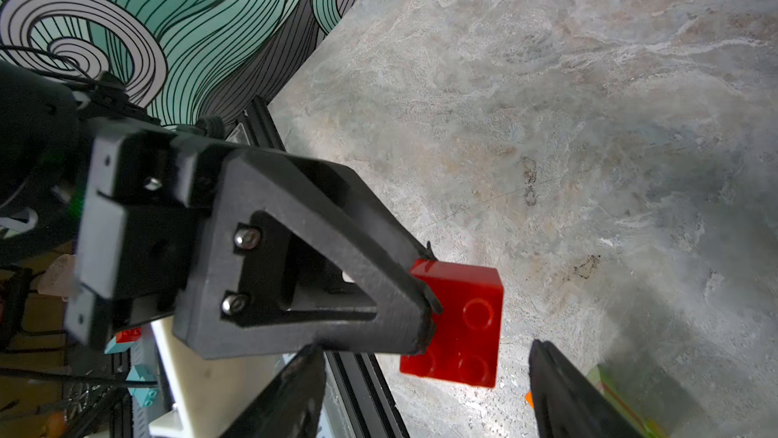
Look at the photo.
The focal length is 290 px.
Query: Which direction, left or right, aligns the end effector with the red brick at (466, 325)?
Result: right
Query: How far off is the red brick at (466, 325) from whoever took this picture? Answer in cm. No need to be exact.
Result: 10 cm
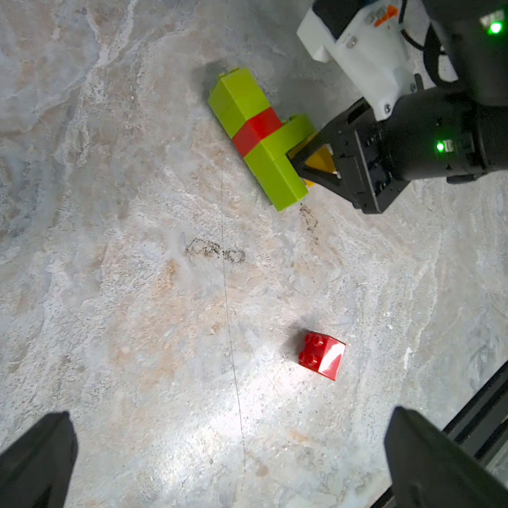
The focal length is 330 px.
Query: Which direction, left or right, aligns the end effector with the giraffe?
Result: right
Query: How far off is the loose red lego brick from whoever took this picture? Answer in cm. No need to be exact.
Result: 29 cm
